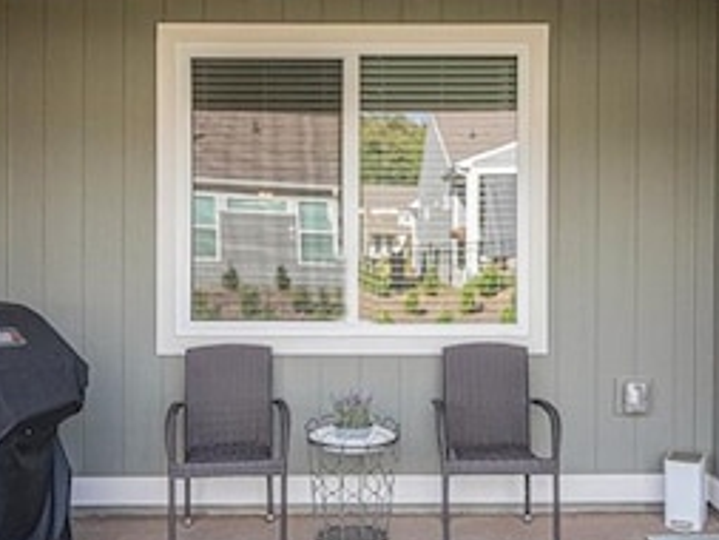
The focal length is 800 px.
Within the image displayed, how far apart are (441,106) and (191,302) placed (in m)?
1.60

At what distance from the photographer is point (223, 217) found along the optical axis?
13.2 ft

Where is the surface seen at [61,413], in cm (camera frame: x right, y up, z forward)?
(-111, -53, 295)

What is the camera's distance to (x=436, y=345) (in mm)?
3992

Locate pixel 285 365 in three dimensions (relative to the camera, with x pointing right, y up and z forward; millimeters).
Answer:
(-374, -477, 3988)

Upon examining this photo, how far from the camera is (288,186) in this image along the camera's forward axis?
405cm

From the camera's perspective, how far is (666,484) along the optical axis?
12.4 ft

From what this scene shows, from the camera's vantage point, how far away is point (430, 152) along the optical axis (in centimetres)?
406

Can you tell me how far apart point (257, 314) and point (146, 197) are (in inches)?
31.4

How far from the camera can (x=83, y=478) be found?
3929 millimetres

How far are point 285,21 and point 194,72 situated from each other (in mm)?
522

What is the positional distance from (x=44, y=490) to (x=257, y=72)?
7.25ft

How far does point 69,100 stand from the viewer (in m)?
3.96

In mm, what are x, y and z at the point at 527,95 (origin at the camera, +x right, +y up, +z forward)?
(832, 871, 4022)

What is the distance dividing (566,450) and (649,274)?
975 mm

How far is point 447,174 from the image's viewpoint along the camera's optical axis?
4071 millimetres

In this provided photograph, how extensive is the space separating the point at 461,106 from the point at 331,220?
2.87ft

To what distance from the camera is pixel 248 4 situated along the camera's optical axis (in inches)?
157
